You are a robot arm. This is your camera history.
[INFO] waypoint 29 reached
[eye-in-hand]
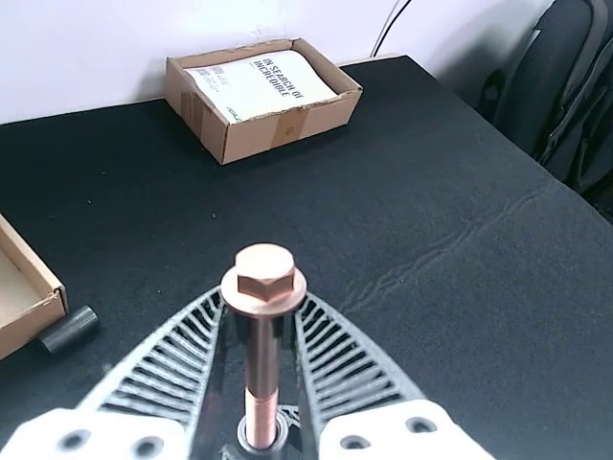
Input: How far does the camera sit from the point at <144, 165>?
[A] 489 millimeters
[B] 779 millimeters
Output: [A]
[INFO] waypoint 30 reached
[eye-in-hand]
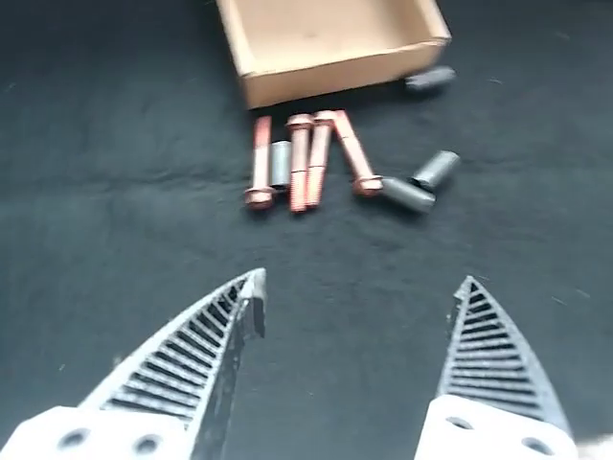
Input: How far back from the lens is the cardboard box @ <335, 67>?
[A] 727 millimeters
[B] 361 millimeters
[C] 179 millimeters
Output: [B]
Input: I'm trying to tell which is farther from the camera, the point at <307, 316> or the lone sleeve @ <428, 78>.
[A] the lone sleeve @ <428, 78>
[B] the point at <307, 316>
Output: [A]
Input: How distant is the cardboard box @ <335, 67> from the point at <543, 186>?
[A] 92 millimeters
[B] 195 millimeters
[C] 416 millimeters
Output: [B]
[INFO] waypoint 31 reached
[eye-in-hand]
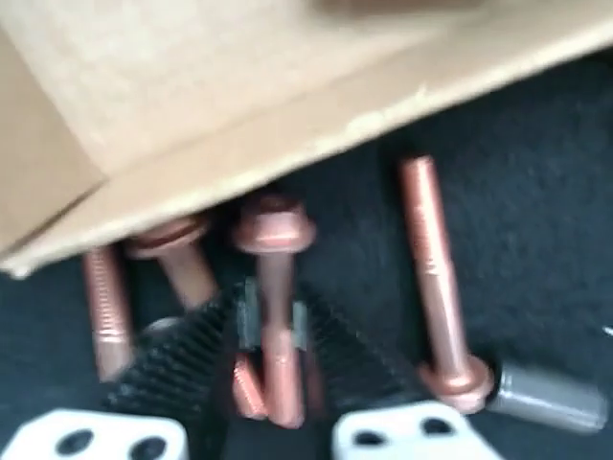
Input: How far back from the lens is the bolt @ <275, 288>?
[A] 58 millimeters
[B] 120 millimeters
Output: [B]
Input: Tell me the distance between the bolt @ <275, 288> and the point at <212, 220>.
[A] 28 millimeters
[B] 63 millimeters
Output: [A]
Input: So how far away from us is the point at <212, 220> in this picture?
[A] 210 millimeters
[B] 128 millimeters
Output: [B]
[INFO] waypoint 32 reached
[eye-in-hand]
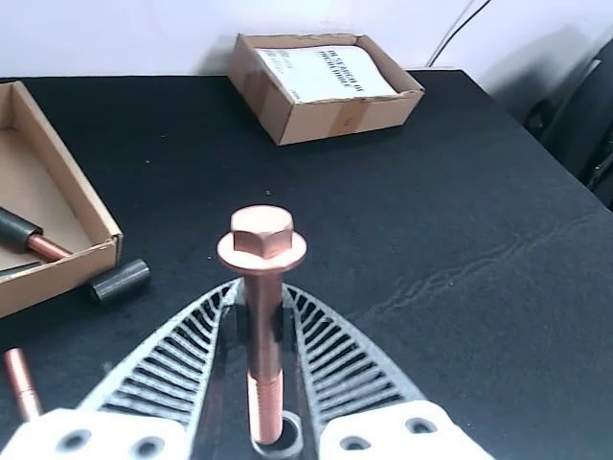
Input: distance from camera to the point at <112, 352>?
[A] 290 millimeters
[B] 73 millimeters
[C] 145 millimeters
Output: [A]
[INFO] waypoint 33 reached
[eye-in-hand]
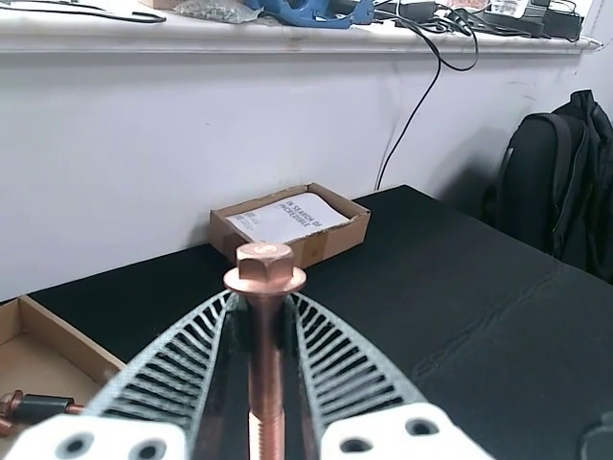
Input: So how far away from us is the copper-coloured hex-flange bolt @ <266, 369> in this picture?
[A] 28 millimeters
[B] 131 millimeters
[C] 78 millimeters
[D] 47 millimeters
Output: [B]
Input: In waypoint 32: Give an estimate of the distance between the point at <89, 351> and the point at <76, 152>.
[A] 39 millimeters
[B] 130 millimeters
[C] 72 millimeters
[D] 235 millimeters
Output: [D]
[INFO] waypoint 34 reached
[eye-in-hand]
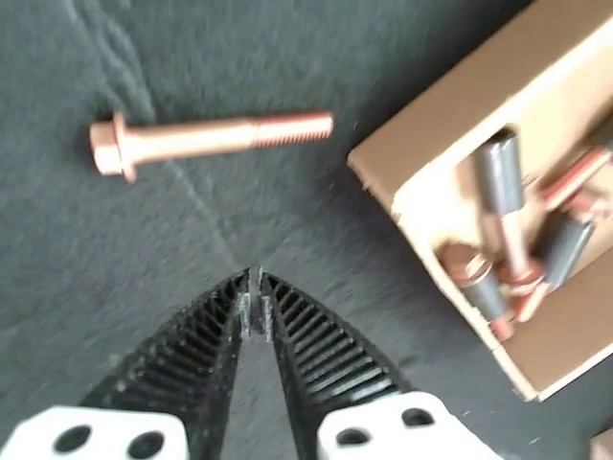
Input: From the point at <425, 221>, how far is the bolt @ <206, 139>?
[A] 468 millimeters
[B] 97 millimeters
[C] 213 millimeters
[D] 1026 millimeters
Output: [B]
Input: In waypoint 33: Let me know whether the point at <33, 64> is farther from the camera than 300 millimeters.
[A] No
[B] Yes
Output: [B]
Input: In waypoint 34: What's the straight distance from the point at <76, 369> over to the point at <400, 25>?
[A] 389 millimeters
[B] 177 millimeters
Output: [B]
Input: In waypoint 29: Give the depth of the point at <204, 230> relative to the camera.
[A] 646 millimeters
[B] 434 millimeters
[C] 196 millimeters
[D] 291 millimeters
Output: [B]
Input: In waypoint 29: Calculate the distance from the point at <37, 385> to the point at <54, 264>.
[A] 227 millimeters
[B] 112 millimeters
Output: [B]
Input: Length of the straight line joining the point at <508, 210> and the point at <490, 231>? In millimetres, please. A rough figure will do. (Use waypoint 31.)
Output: 8 millimeters
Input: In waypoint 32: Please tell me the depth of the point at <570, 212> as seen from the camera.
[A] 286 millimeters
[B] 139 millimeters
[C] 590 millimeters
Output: [C]
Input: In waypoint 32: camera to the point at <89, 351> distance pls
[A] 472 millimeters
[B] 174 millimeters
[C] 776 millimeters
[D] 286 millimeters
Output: [D]
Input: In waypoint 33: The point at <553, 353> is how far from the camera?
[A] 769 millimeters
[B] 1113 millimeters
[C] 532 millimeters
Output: [C]
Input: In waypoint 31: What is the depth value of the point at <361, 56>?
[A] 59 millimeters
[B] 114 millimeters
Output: [B]
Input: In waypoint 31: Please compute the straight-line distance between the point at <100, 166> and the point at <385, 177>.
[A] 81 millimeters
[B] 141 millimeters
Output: [A]
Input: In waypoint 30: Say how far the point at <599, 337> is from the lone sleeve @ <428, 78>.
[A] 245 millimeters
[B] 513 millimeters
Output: [A]
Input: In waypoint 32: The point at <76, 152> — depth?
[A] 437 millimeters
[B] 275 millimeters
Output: [A]
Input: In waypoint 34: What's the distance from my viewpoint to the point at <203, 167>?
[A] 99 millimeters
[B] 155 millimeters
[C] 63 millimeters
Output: [B]
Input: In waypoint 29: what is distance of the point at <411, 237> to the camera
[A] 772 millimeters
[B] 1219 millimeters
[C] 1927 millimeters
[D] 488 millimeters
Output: [D]
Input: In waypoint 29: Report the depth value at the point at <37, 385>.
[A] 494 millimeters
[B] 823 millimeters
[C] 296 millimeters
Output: [C]
